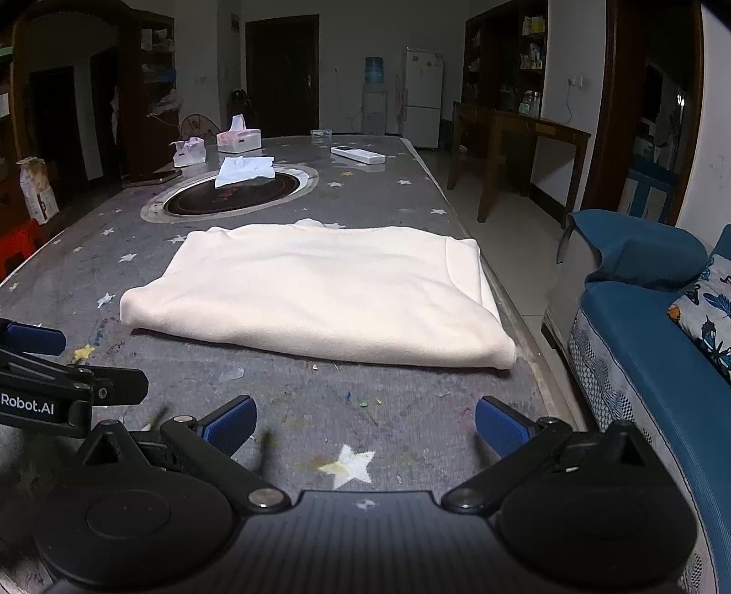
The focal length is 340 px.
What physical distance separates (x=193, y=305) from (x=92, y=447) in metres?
0.16

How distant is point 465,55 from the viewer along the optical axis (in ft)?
11.60

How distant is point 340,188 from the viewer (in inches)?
19.47

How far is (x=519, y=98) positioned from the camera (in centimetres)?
256.2

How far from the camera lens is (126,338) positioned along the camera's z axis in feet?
0.71

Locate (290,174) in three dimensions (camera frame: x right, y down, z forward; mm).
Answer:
(-137, -261, 577)

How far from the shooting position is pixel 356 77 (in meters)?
3.81

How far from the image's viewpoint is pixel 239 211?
1.384 ft

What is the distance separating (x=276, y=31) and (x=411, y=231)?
16.565 ft

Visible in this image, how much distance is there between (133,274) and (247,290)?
0.18m

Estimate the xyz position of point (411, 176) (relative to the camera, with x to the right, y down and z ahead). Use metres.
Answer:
(0.083, -0.248, 0.563)

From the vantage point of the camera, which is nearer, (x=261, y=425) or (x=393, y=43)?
(x=261, y=425)

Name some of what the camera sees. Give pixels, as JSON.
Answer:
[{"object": "butterfly cushion", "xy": [710, 310]}]

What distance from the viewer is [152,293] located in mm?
215

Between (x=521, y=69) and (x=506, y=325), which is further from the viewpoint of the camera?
(x=521, y=69)

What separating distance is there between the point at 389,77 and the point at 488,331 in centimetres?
485.1

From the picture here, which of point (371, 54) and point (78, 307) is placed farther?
point (371, 54)

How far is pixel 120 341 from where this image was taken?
0.701 feet
